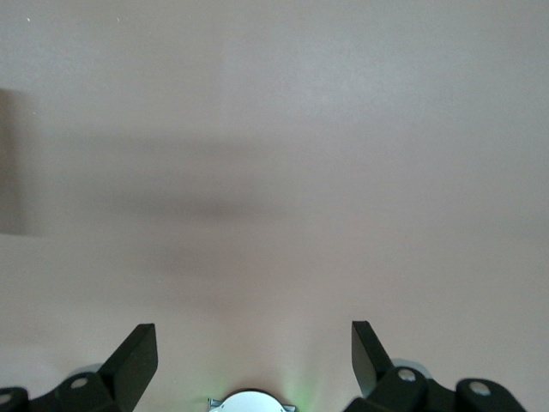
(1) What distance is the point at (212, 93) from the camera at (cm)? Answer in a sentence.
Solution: The image puts the point at (212, 93) at a depth of 52.1 centimeters.
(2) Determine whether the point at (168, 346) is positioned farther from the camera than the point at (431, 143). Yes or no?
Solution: Yes.
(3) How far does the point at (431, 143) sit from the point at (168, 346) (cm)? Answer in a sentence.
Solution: The 3D distance between the point at (168, 346) and the point at (431, 143) comes to 61.5 centimeters.
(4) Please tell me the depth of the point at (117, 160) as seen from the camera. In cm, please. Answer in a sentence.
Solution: The camera sees the point at (117, 160) at a depth of 55.3 centimeters.
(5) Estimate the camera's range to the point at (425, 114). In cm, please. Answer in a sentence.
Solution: The distance between the lens and the point at (425, 114) is 52.8 centimeters.
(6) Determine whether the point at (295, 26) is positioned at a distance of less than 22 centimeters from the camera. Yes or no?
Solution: No.
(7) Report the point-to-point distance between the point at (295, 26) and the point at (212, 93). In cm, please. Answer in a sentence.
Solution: The straight-line distance between the point at (295, 26) and the point at (212, 93) is 16.2 centimeters.
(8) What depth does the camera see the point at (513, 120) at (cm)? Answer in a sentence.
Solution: Measured from the camera, the point at (513, 120) is 52.9 centimeters away.
